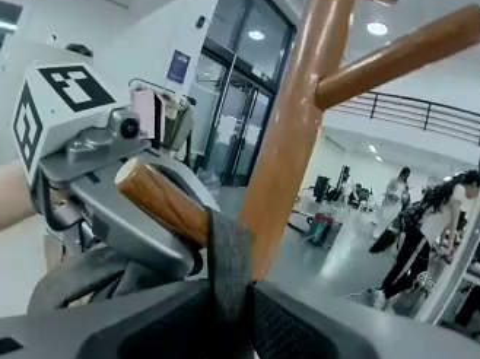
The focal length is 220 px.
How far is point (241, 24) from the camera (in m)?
3.90
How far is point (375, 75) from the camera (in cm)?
9.5
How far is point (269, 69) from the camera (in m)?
4.80
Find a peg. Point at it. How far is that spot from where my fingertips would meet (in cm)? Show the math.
Where the fingertips would meet: at (219, 273), depth ≈ 10.7 cm
Peg: at (159, 200), depth ≈ 9.4 cm
Ahead = object depth − fingertip depth = 9.4 − 10.7 = -1.3 cm
Right of the fingertips ≈ -2.5 cm
Down from the fingertips ≈ -4.0 cm
Distance = √(ahead² + right² + down²) = √((-1.3)² + (-2.5)² + (-4.0)²) = 4.9 cm
